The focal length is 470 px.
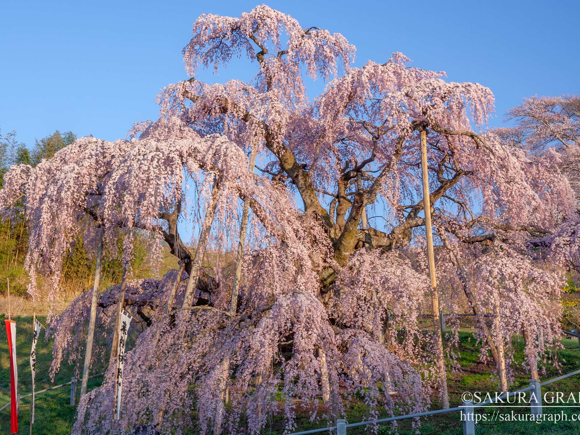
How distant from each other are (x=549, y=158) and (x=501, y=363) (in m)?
6.16

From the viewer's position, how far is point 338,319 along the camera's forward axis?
881cm

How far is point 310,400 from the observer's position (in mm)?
7018

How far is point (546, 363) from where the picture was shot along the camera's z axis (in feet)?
36.4

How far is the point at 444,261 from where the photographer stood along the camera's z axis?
970 cm

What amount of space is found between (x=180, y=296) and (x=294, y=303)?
4.26m

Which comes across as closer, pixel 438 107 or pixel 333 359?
pixel 333 359

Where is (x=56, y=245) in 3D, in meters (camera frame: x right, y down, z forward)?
(-3.98, 0.47, 7.96)

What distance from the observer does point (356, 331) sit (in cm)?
788

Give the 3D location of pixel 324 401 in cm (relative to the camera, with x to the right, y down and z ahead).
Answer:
(58, 309, 786)

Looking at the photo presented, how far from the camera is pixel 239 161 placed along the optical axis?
306 inches

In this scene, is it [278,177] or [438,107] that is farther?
[278,177]

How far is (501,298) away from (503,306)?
141mm

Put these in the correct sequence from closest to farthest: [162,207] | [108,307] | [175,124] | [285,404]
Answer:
1. [285,404]
2. [162,207]
3. [175,124]
4. [108,307]

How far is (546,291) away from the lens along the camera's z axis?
28.6 feet

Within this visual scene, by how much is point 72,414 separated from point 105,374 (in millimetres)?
3963

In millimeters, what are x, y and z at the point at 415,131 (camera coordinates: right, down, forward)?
(2721, -1865, 10178)

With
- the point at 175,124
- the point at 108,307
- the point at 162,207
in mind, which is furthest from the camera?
the point at 108,307

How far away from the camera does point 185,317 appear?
803 cm

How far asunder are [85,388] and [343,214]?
6429mm

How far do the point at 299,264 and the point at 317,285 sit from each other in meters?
0.61

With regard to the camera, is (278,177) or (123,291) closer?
(123,291)

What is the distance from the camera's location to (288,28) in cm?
1030
